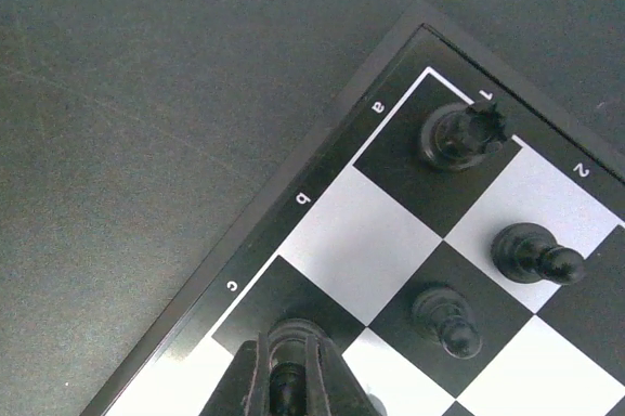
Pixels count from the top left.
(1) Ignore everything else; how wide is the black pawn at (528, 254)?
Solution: 14 mm wide.
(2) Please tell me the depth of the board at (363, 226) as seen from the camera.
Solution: I'd say 115 mm.
